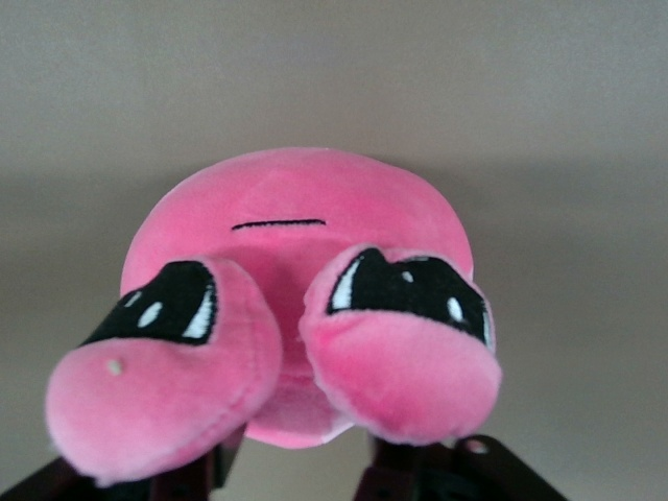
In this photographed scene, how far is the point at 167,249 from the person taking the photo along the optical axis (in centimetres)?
17.5

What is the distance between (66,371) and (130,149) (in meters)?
0.192

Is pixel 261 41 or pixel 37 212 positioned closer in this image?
pixel 261 41

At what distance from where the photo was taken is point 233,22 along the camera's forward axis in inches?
9.29

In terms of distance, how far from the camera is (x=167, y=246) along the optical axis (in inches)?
6.84

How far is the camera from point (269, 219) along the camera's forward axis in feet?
0.544

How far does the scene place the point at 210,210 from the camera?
16.7 cm

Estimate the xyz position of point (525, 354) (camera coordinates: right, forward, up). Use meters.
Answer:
(0.148, 0.315, -0.080)

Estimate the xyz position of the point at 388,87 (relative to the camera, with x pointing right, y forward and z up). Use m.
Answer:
(0.032, 0.249, 0.102)

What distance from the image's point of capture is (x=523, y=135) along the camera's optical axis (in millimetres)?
259

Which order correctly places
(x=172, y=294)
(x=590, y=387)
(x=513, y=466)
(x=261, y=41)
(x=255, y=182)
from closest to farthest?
1. (x=513, y=466)
2. (x=172, y=294)
3. (x=255, y=182)
4. (x=261, y=41)
5. (x=590, y=387)

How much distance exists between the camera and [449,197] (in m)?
0.273

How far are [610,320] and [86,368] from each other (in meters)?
0.342

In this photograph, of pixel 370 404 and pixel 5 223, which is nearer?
pixel 370 404

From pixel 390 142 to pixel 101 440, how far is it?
0.221 m

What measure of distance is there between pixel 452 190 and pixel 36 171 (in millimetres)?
276

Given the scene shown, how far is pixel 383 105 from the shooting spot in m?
0.253

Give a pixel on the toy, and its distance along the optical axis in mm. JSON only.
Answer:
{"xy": [303, 240], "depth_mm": 165}
